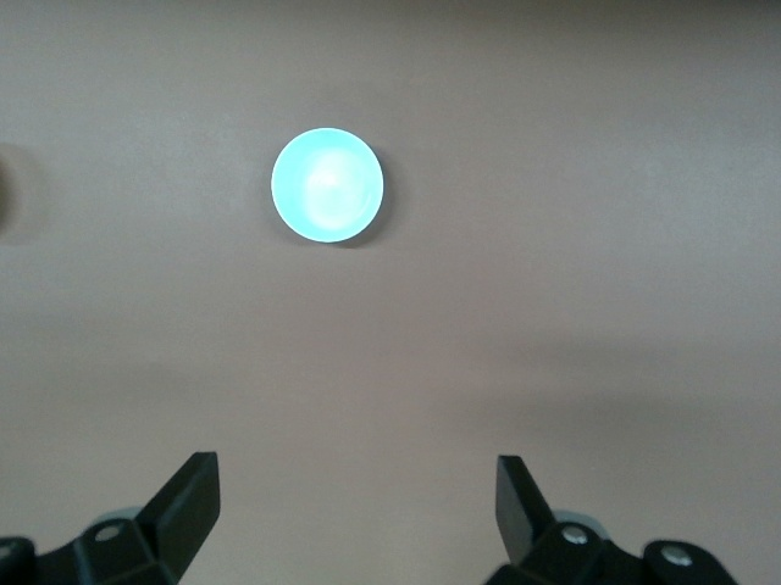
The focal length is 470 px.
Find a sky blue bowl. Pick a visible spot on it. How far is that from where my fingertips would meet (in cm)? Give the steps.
Where the fingertips would meet: pixel (362, 466), depth ≈ 16.4 cm
Sky blue bowl: pixel (326, 177), depth ≈ 53.8 cm
Ahead = object depth − fingertip depth = 53.8 − 16.4 = 37.4 cm
Right of the fingertips ≈ -6.6 cm
Down from the fingertips ≈ -19.3 cm
Straight-line distance = √(ahead² + right² + down²) = √(37.4² + (-6.6)² + (-19.3)²) = 42.6 cm
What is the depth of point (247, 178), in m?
0.551
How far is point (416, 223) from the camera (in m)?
0.550
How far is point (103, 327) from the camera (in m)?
0.576
